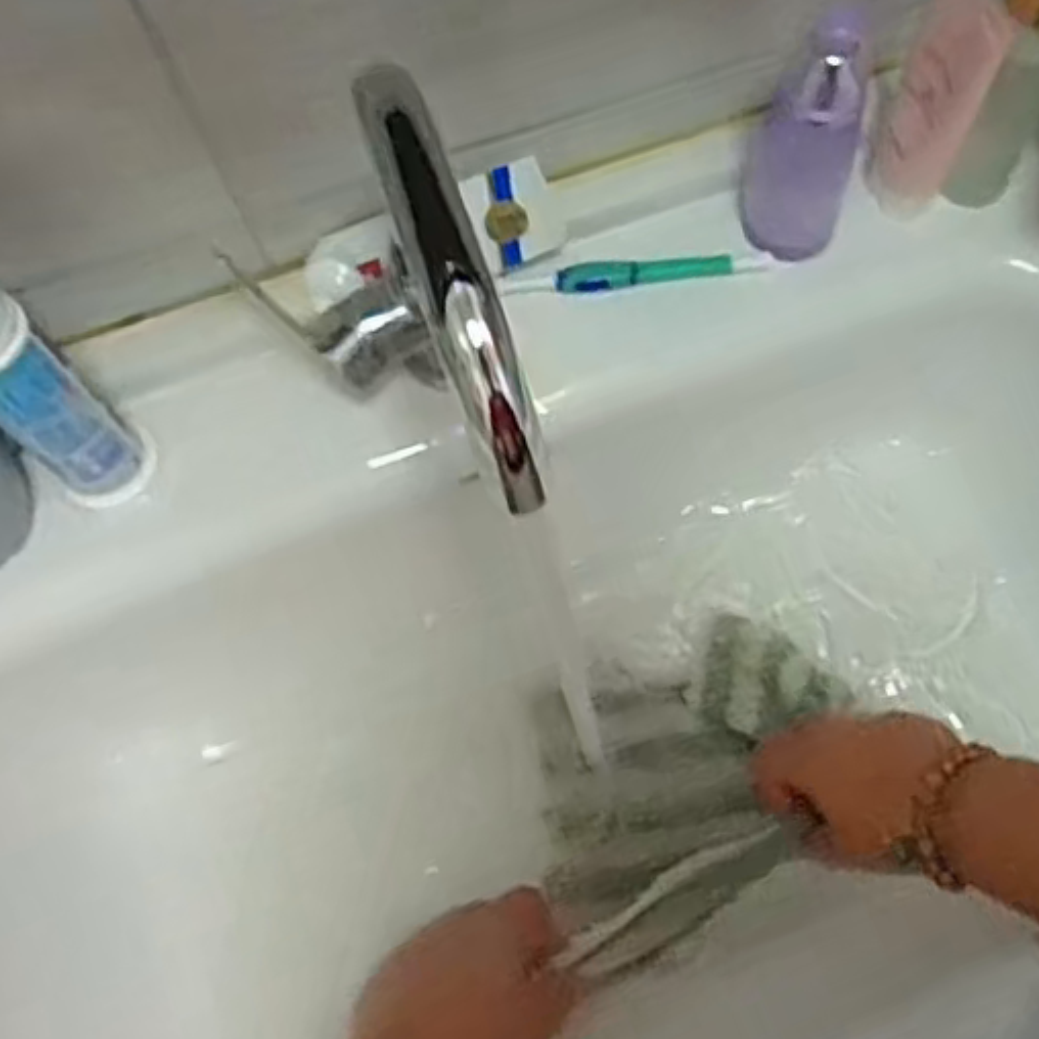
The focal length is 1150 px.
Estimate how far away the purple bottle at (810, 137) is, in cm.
55.8
